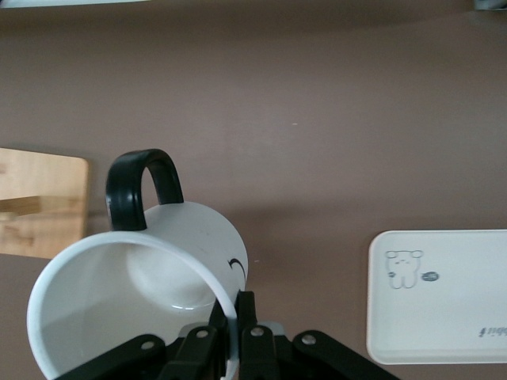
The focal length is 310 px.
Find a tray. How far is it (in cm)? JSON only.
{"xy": [437, 283], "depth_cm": 48.9}
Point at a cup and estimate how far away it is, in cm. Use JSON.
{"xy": [150, 276], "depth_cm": 21.3}
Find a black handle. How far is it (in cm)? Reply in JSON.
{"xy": [123, 199], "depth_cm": 12.8}
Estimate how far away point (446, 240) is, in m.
0.484
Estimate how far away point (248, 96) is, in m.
0.462
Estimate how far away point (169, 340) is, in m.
0.203
